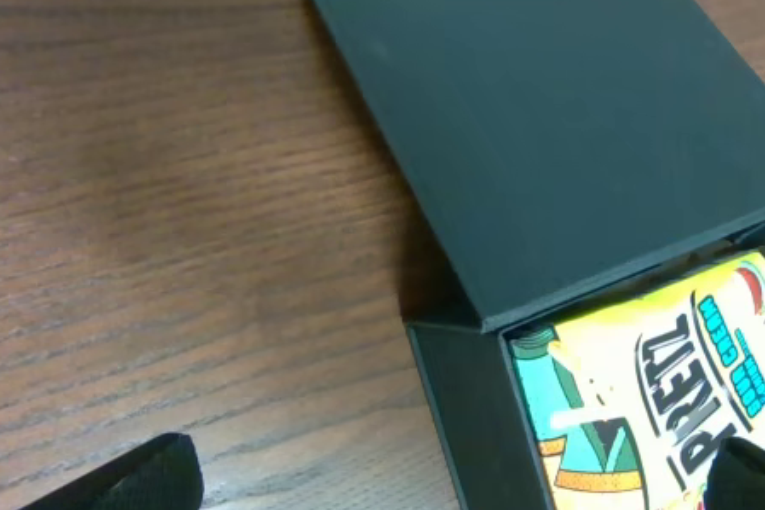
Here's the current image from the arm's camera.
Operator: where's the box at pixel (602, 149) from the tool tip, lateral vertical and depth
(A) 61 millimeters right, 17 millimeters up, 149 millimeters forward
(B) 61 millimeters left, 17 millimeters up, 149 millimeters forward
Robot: (A) 61 millimeters right, 17 millimeters up, 149 millimeters forward
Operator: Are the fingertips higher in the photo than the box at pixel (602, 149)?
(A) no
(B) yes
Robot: (A) no
